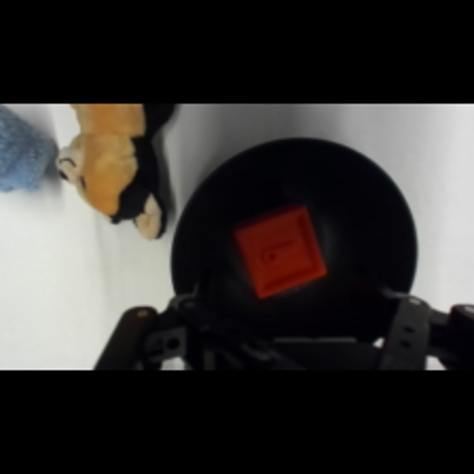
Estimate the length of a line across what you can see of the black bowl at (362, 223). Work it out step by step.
Real size ≈ 17.0 cm
Edges: (177, 236), (416, 241)
Apparent size = √((416 − 177)² + (241 − 236)²) = 239 px
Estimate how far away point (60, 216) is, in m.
0.23
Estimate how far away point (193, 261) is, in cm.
20.1
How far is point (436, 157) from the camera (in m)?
0.23
